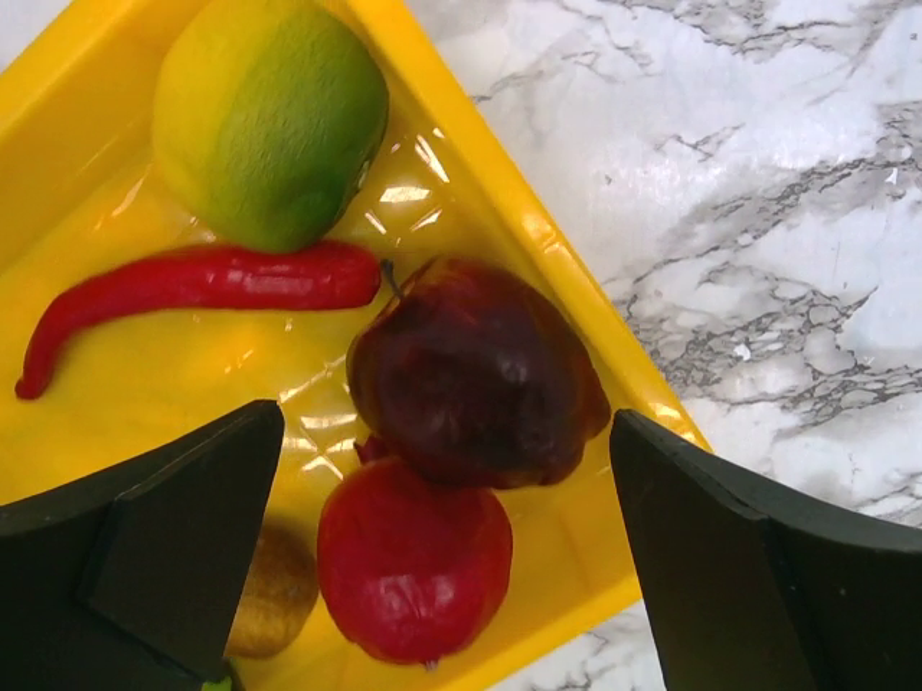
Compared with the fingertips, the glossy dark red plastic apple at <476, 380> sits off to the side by 1.0 centimetres to the right.
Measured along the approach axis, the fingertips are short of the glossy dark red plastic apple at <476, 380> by 1.8 centimetres.
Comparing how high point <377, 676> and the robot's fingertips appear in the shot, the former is lower.
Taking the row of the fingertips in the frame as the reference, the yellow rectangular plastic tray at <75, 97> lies above it.
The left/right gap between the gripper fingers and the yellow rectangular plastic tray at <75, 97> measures 10.4 centimetres to the left.
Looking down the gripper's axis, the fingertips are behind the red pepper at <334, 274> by 6.6 centimetres.
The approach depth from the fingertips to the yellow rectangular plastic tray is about 7.5 centimetres.
